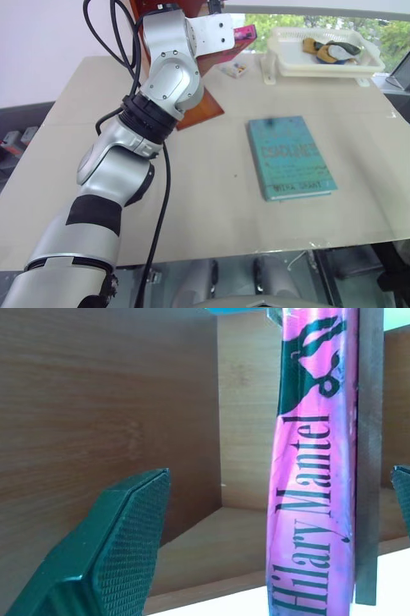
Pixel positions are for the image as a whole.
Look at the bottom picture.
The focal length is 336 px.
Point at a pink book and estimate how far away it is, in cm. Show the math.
Pixel: (314, 499)
Endpoints: (273, 445), (355, 446)
Apparent span = sqrt((355 - 273)^2 + (446 - 445)^2) = 82 px
Physical span ≈ 2.4 cm
Depth = focal length * physical span / apparent span = 336 * 2.4 / 82 = 9.8 cm
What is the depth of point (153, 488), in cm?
9.2
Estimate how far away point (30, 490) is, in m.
0.134
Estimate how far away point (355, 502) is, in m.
0.103
